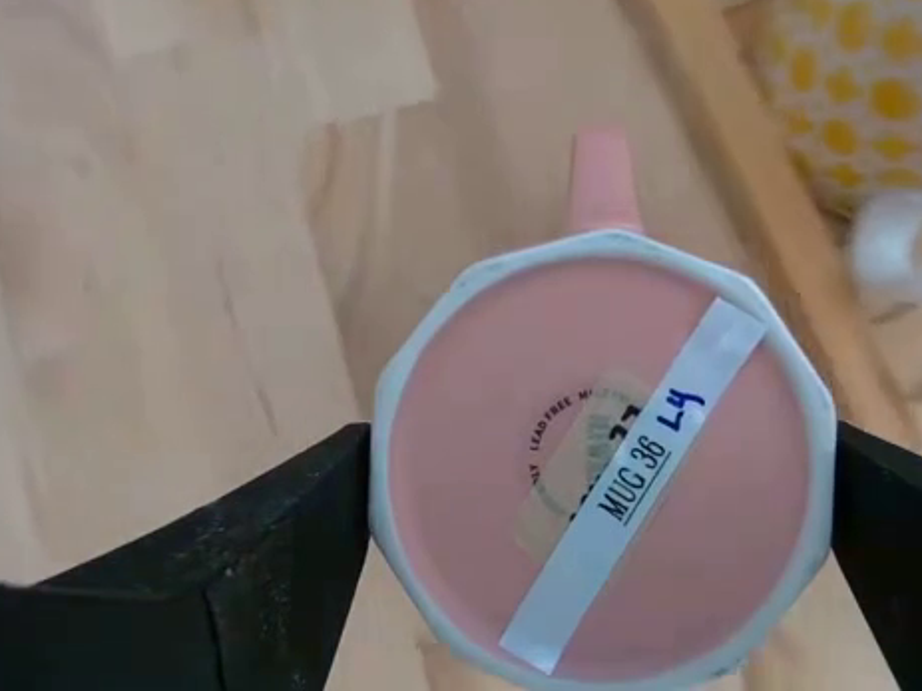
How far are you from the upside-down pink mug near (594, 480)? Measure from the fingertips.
About 14 millimetres.
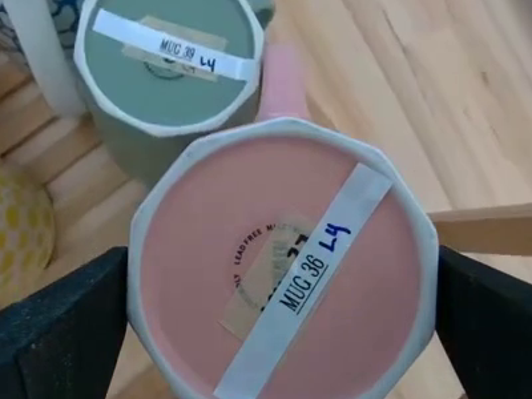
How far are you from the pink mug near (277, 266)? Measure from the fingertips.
About 11 millimetres.
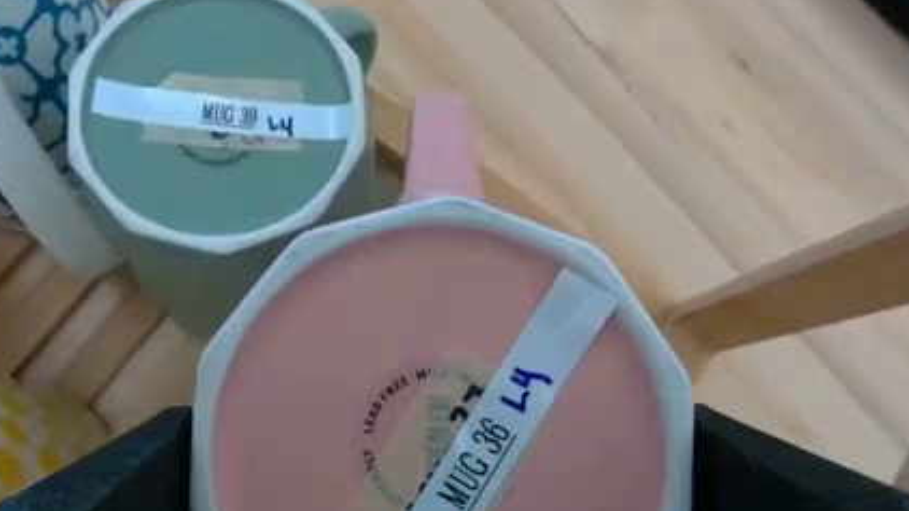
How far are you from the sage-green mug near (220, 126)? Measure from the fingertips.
About 90 millimetres.
